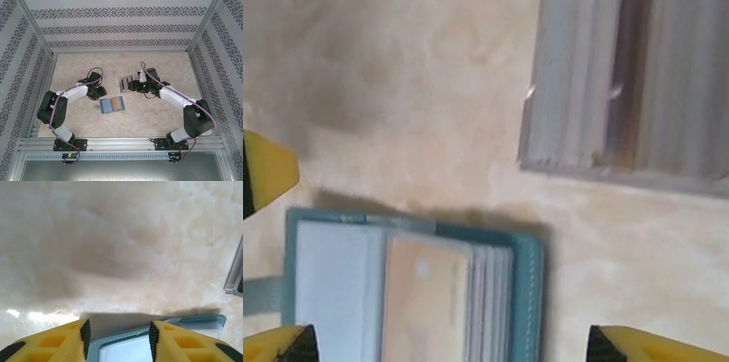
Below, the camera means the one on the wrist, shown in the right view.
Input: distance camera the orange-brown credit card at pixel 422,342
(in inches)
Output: 9.5 inches
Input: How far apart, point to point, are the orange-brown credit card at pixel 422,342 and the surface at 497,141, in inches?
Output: 3.6 inches
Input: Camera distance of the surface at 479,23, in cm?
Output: 24.9 centimetres
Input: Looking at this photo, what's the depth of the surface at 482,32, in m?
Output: 0.248 metres
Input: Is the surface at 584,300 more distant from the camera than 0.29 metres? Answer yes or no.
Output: No
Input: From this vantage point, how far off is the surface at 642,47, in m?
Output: 0.139 metres
